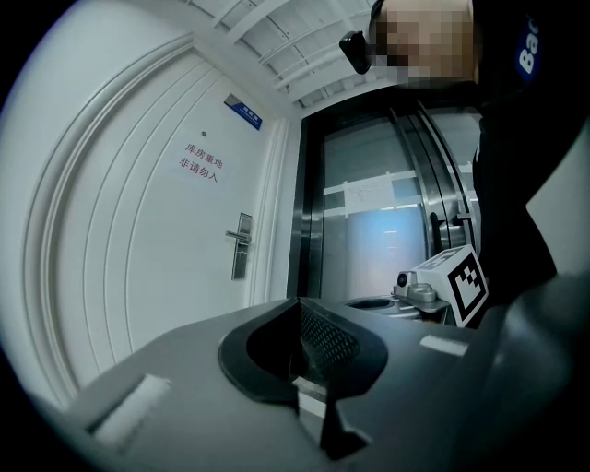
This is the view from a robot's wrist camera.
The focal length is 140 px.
Q: Let me know the depth of the paper notice at (198, 164). Measure in centimeters. Round it.
A: 49
Q: Is the surface at (299, 163) nearer than 57 centimeters to the camera or not?
A: No.
Q: what is distance between the surface at (258, 204) and the paper notice at (198, 164)
Measure in centimeters. Round it.
A: 36
Q: The surface at (248, 173) is less than 200 centimeters from camera, true?
A: Yes.
Q: distance camera the surface at (297, 113)
Measure in centimeters. Round it.
A: 118
Q: Report the depth value at the surface at (258, 204). Measure in centimeters. Round it.
A: 75
Q: Depth order question: does the surface at (279, 169) come after the surface at (241, 130) going away from the camera?
A: Yes.
Q: What depth would a depth sensor at the camera report for the surface at (288, 207), in centimeters? Round it.
A: 94
